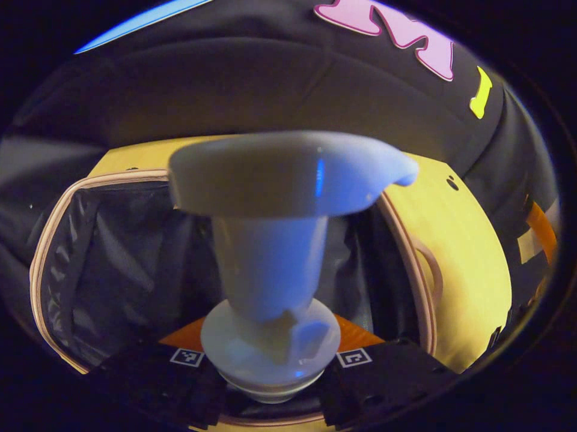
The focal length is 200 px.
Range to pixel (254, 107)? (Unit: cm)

29.2

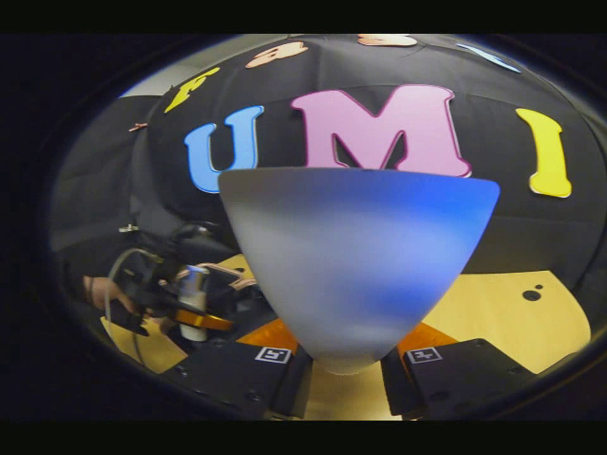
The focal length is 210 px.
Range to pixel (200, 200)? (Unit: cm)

65.2

